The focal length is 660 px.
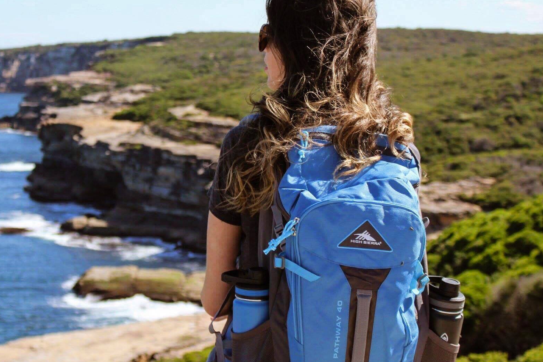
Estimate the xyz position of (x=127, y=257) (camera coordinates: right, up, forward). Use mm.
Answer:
(-6486, -3432, 29510)

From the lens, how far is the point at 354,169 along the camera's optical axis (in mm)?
2403

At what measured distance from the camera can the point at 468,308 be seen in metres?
9.90

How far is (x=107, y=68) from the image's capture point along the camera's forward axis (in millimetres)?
75333

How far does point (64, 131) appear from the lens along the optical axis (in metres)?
41.5

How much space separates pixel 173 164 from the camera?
32919 mm

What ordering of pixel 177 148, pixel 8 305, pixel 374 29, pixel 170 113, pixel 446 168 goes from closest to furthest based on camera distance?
pixel 374 29 < pixel 8 305 < pixel 446 168 < pixel 177 148 < pixel 170 113

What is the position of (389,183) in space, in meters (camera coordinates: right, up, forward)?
(0.41, -0.01, 2.39)

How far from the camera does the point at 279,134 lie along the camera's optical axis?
2562mm

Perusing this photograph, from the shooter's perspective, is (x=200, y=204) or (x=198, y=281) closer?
(x=198, y=281)

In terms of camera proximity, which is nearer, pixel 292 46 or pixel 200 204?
pixel 292 46

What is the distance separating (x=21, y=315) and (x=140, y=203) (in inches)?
566

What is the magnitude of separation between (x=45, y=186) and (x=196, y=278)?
1944 centimetres

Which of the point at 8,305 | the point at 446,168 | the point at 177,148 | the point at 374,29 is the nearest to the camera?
the point at 374,29

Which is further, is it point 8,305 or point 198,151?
point 198,151

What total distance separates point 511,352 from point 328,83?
25.1 ft

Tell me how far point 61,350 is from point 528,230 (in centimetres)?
1158

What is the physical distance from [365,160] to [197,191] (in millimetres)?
30102

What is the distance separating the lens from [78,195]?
40801 mm

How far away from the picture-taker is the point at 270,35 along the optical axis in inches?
107

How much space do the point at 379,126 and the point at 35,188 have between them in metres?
41.6

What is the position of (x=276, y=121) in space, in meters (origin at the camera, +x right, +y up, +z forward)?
(0.02, 0.23, 2.57)

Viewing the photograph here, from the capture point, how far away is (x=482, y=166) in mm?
27574
